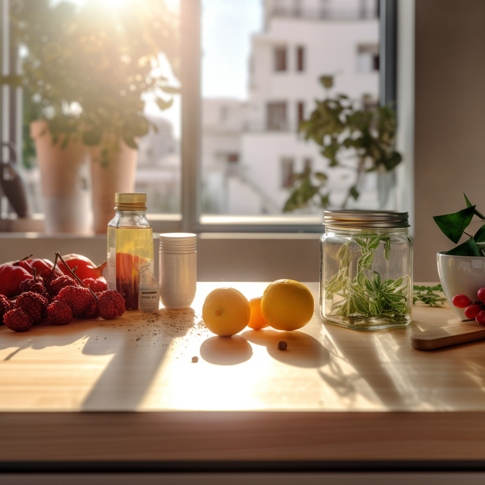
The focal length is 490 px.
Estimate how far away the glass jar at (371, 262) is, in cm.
78.1
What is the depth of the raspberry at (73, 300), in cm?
83.5
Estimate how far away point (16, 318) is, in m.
0.77
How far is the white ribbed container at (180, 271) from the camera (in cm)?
92.8
